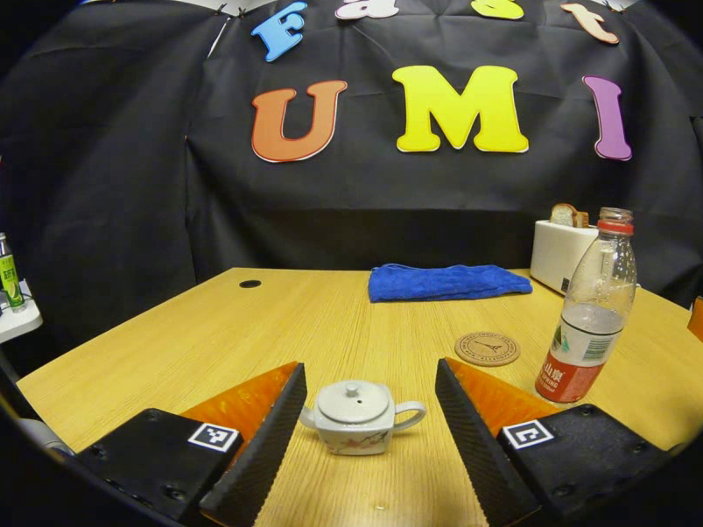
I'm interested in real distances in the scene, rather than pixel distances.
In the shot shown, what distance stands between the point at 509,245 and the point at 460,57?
63.1 cm

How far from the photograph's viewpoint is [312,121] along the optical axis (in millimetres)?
710

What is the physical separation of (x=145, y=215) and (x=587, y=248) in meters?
1.148

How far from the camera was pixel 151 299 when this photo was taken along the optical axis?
0.718 meters

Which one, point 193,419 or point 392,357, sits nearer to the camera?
point 193,419

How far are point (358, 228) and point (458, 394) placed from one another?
64.8 cm

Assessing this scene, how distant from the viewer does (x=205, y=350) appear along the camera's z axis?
348mm

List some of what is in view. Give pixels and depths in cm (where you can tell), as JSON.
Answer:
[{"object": "folded blue cloth", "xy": [446, 282], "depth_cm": 55.2}, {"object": "round cork coaster", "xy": [487, 348], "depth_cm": 33.1}, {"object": "clear water bottle", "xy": [591, 308]}, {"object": "small white teapot", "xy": [359, 418], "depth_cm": 16.3}, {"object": "white toaster", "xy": [560, 251], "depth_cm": 45.9}, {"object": "wooden tabletop", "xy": [306, 316], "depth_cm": 48.2}]

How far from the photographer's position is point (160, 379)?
0.261 meters

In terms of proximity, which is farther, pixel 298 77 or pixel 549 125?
pixel 298 77

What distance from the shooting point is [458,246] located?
0.671 m

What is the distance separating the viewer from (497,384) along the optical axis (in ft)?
0.342

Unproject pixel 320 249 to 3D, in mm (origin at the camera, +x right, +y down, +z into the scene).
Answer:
(-87, -45, 775)

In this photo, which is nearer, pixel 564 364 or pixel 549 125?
pixel 564 364

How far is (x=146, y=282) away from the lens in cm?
70.2

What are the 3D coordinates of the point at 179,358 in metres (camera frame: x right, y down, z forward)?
(-0.246, 0.155, 0.317)

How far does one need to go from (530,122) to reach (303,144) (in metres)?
0.637

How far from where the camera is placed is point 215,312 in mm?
482
